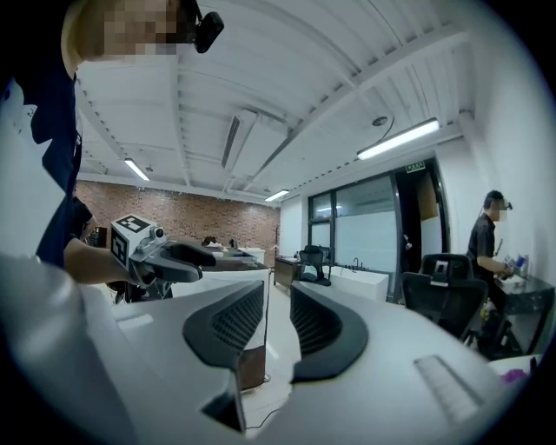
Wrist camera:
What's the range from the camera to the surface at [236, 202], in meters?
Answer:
4.47 m.
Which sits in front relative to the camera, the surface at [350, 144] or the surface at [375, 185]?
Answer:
The surface at [350, 144].
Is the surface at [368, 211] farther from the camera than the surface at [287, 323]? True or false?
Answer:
True.
